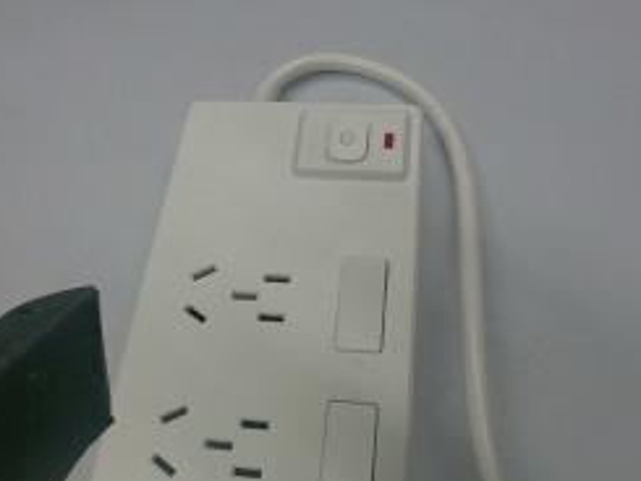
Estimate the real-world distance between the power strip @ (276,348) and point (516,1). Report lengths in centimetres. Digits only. 19.1
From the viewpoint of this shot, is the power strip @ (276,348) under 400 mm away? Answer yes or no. yes
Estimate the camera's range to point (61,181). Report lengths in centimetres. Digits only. 23.4
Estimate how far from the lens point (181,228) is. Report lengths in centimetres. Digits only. 18.9
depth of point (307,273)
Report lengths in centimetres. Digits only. 17.5
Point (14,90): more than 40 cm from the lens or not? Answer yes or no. no
